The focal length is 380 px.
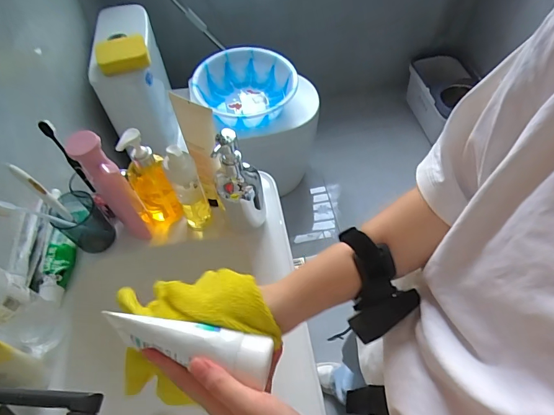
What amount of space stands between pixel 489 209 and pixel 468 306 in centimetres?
7.9

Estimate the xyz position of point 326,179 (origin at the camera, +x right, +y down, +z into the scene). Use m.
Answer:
(0.218, -0.121, 1.689)

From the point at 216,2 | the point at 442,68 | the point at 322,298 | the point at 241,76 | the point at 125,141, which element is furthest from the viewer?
the point at 442,68

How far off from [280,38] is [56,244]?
1390mm

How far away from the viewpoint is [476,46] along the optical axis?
5.243 feet

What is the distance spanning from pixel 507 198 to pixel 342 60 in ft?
5.235

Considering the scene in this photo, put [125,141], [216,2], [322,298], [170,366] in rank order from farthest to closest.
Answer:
[216,2]
[125,141]
[322,298]
[170,366]

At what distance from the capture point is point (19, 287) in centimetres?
48.0

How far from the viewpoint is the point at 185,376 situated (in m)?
0.306

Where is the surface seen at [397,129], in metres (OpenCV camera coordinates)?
(0.545, -0.353, 1.731)

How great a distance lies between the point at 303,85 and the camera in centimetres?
130.6

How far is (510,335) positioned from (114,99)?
3.523ft

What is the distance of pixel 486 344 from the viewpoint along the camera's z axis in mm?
275

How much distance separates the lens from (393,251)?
371 millimetres

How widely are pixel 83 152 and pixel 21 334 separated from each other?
0.917 feet

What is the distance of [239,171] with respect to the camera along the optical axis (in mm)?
556

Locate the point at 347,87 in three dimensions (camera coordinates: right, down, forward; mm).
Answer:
(325, -551, 1765)

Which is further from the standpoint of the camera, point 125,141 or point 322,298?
point 125,141

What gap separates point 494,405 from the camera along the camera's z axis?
23.2cm

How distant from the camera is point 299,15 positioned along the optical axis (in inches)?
62.66

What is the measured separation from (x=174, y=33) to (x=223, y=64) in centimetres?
37.7

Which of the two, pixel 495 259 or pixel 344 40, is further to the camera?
pixel 344 40

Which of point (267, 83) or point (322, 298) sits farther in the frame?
point (267, 83)
